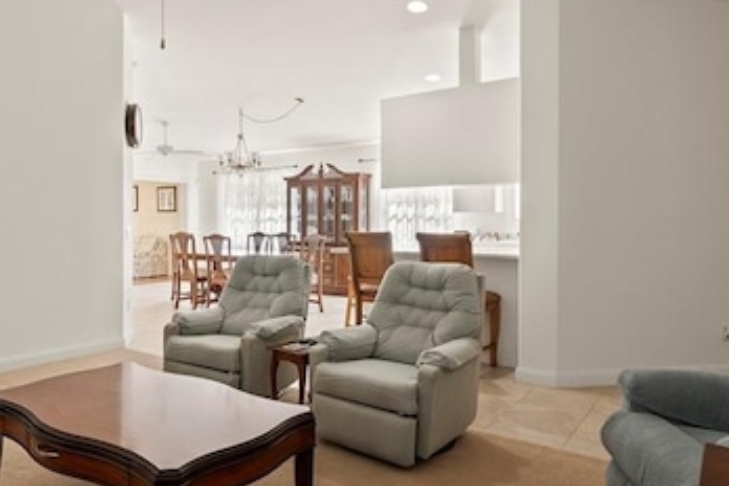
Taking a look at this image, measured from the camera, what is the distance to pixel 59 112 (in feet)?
14.5

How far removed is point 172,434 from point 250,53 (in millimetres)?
4656

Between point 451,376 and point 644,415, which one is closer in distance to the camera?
point 644,415

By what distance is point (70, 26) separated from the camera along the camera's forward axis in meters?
4.44

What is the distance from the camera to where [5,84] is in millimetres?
4010

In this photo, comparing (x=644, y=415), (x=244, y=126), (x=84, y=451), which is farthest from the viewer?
(x=244, y=126)

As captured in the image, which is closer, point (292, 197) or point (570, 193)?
point (570, 193)

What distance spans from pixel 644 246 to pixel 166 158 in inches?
340

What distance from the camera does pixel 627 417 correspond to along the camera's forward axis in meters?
2.33

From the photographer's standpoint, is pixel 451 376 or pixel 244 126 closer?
pixel 451 376

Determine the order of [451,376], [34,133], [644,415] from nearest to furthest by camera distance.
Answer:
[644,415], [451,376], [34,133]

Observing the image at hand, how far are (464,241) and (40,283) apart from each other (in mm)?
3208

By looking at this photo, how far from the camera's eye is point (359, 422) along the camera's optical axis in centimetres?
286

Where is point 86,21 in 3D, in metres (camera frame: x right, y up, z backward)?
(-2.25, 1.79, -4.57)

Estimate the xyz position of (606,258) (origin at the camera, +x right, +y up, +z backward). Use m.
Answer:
(1.67, -0.10, -4.51)

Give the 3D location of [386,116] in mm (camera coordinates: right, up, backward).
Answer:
(181, 1202, -5710)

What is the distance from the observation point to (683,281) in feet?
15.6

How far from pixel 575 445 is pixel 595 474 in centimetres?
38

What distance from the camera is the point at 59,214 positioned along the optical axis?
14.6 ft

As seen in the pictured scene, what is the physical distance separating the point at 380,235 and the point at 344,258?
12.6 ft

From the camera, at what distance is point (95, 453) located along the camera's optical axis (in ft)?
5.93

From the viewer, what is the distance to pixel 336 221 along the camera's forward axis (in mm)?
9786

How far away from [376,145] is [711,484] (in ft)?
28.3
